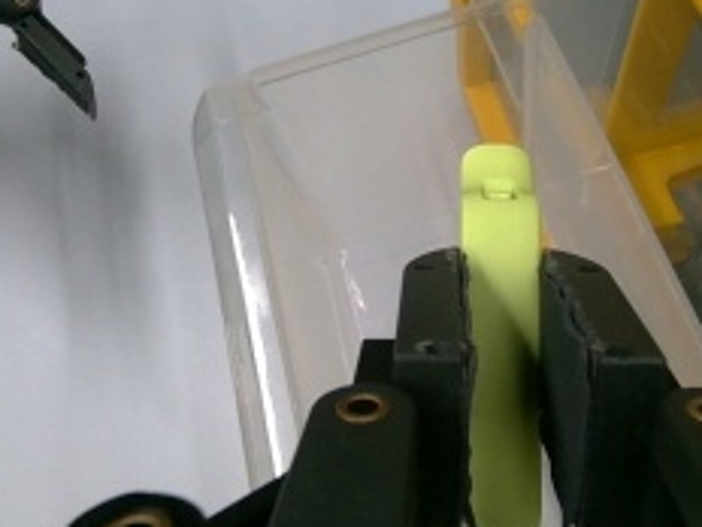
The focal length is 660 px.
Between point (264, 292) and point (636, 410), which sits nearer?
point (636, 410)

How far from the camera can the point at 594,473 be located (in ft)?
0.23

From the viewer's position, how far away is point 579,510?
72 millimetres

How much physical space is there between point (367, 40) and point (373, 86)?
0.54 inches

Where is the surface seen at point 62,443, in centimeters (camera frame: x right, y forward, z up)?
(-13.3, 32.7, -8.4)

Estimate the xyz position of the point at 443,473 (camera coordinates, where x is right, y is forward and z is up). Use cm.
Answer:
(1.0, 7.3, -2.4)

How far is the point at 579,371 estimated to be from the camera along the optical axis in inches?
2.83

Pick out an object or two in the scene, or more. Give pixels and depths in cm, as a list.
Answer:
- lime clip (500,271): 9.2 cm

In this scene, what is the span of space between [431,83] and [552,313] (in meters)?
0.09

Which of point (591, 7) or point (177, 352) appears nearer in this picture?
point (591, 7)

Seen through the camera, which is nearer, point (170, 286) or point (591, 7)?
point (591, 7)

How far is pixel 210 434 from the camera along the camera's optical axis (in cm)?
31.6

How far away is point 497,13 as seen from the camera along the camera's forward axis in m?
0.14

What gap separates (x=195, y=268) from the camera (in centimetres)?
35.6

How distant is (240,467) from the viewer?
1.006 feet

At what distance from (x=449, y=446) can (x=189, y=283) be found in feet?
0.97

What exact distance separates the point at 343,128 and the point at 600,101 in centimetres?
7.7

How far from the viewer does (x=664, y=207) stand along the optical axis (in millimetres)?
200
